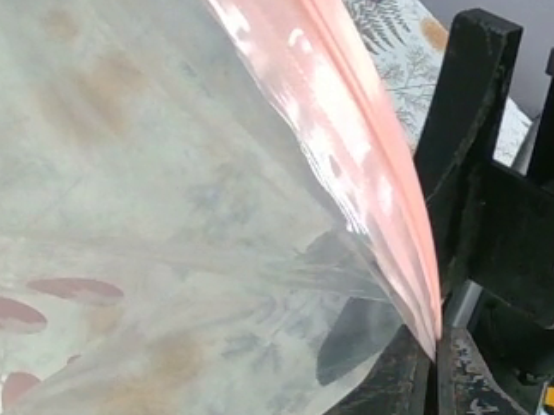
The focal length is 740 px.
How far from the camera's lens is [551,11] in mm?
674

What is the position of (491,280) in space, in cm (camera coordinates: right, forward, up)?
(7.7, 25.5, -2.6)

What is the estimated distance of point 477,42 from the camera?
0.721ft

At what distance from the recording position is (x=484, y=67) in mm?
219

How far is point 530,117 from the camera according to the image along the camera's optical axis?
0.726 m

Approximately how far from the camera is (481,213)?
9.85 inches

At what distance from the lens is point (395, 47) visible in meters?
0.622

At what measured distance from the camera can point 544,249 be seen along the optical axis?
0.235 metres

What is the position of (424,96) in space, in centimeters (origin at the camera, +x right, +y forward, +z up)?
(12.4, 61.0, 9.2)

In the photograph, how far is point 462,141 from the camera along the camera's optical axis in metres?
0.225

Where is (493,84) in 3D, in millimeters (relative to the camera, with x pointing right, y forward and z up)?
(66, 220, 38)

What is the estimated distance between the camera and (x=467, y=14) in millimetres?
223
